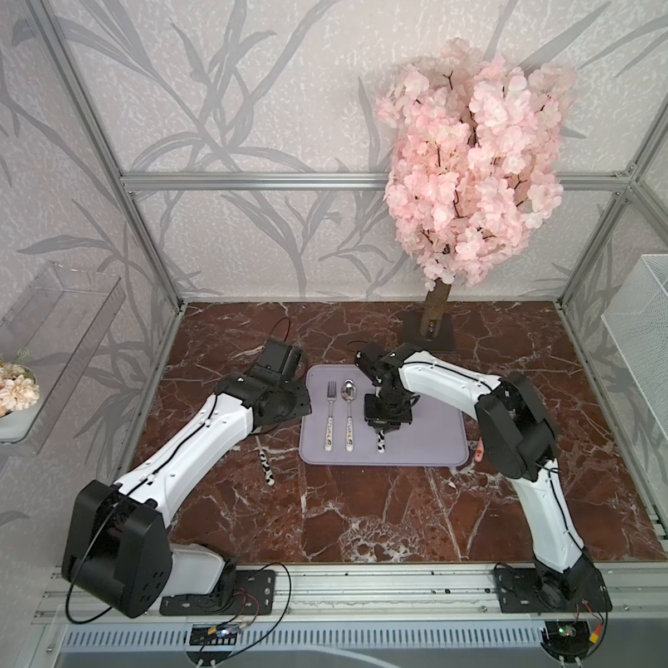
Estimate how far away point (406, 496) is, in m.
0.868
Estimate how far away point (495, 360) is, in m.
1.093
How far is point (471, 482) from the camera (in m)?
0.886
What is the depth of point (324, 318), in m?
1.194
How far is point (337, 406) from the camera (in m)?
0.998
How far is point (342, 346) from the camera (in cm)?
113.1
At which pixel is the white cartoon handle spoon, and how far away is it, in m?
(348, 387), 1.010 m
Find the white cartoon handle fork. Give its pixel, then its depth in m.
(332, 389), 1.029 m
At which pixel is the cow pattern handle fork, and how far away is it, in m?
(269, 480), 0.873 m
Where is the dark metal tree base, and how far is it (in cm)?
(412, 323), 119.2 cm
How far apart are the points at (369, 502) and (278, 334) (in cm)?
52.3
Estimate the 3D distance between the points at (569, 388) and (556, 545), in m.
0.516
